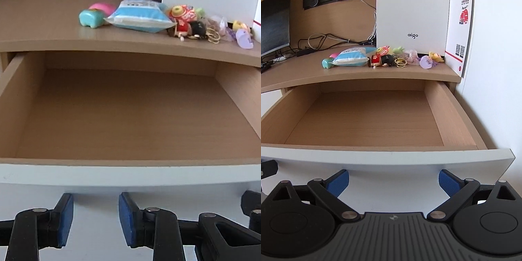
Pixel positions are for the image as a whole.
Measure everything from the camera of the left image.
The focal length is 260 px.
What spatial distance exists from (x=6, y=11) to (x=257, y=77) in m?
0.514

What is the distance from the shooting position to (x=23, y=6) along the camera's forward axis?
1.664ft

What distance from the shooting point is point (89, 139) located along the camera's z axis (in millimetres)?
354

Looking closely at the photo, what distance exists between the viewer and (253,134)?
409 mm

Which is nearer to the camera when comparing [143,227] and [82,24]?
[143,227]

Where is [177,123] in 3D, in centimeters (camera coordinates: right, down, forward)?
(7.5, -1.2, 40.9)

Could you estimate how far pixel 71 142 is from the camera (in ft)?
1.128

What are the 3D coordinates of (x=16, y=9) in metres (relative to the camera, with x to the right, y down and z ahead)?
(-0.240, -0.268, 0.471)

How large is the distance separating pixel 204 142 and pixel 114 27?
0.727 feet

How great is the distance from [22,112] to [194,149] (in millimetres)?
250

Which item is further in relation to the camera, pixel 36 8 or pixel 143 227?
pixel 36 8

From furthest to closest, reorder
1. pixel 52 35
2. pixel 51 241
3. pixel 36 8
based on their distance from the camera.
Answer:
1. pixel 36 8
2. pixel 52 35
3. pixel 51 241

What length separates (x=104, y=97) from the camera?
43.7 centimetres

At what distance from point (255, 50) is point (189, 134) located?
0.650 feet

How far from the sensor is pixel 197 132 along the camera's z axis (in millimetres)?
395

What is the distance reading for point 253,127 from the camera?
0.421m

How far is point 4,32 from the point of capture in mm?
333

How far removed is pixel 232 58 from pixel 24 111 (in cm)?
32.4

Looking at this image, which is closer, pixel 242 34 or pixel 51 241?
pixel 51 241

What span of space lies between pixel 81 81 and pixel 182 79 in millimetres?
212

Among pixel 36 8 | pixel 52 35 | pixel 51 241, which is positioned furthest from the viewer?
pixel 36 8

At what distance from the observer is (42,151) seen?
12.66 inches

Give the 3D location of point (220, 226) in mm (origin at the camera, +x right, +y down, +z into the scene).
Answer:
(35, 36, 88)
